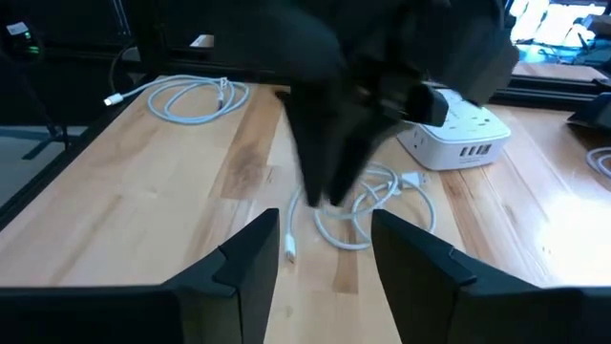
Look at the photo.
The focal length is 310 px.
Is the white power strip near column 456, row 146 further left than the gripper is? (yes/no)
no
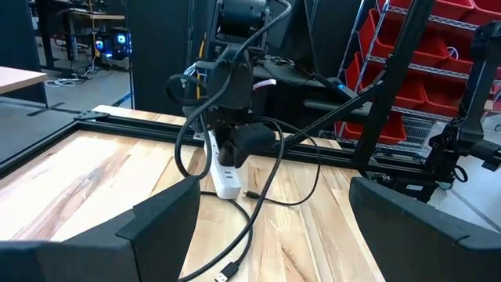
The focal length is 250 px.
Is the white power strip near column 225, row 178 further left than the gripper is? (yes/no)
yes
